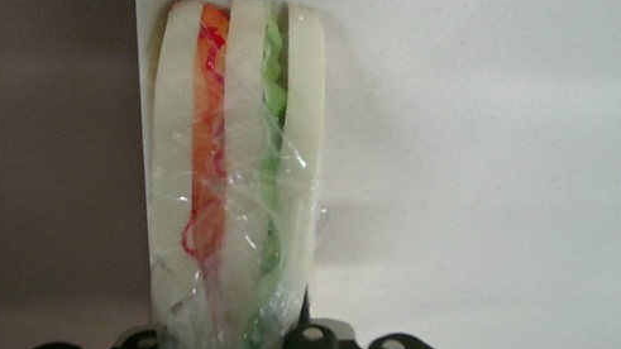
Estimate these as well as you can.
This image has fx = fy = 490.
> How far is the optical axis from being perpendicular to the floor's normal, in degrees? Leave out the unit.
63
